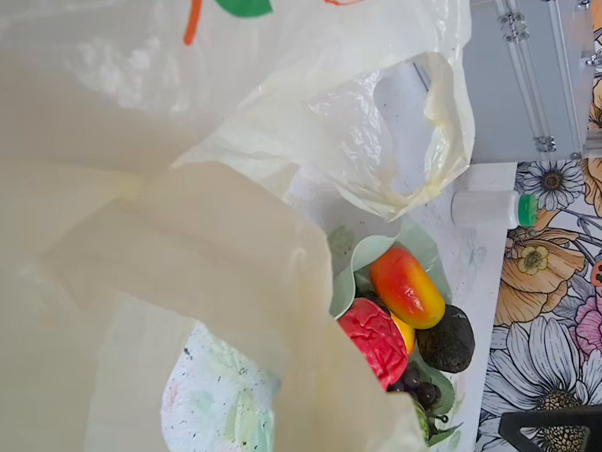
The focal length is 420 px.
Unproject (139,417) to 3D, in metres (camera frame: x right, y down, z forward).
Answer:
(-0.091, 0.104, 0.262)

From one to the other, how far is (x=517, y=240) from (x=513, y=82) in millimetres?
498

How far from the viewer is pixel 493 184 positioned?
69.9cm

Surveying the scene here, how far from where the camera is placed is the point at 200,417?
11.43 inches

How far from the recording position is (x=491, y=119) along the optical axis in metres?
0.503

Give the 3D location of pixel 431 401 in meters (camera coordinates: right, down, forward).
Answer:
(0.128, 0.159, 0.392)

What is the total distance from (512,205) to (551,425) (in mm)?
305

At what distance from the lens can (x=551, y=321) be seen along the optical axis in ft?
2.458

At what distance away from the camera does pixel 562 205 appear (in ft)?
2.645

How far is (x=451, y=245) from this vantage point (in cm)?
58.1

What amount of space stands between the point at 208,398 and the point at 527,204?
0.446 metres

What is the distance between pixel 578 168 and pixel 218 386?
2.783 ft

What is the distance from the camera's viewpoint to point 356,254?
0.326 m

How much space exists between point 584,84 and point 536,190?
16.35 inches

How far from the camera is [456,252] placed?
0.598m

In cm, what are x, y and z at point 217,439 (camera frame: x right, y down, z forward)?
(-5.5, 13.8, 30.1)

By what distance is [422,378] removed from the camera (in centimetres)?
40.6

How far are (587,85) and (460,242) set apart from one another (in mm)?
260
